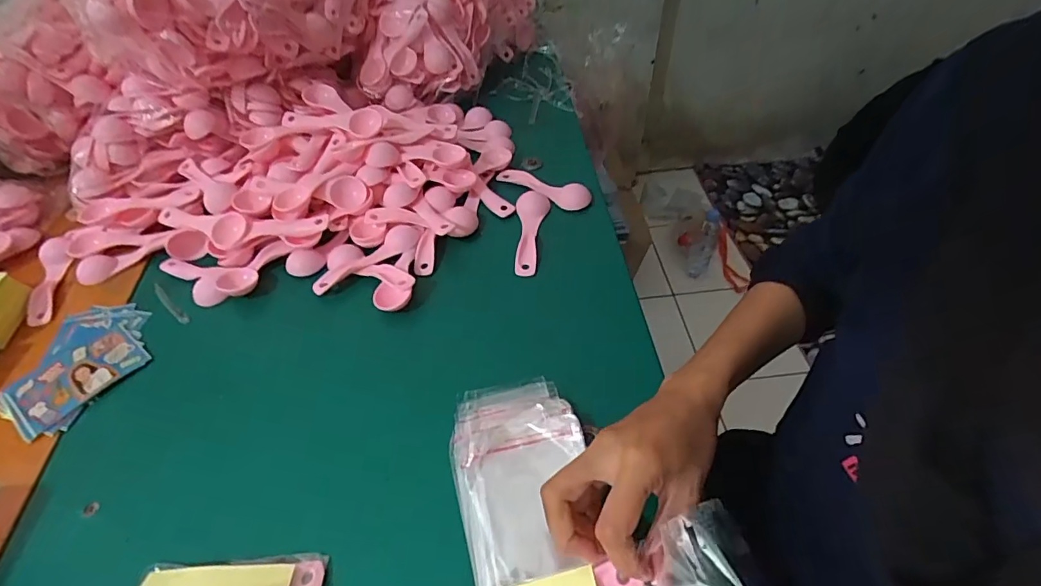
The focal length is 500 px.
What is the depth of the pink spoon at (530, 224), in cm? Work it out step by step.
Edges: (536, 191), (517, 275)
Physical size across the view ≈ 8.7 cm
Size in the image = √((536 − 517)² + (275 − 191)²) = 86 px
Depth = focal length × physical size / size in the image = 500 × 8.7 / 86 = 50.6 cm
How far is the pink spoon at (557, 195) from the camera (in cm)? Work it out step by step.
Edges: (495, 179), (591, 201)
Physical size across the view ≈ 10.7 cm
Size in the image = √((591 − 495)² + (201 − 179)²) = 98 px
Depth = focal length × physical size / size in the image = 500 × 10.7 / 98 = 54.6 cm
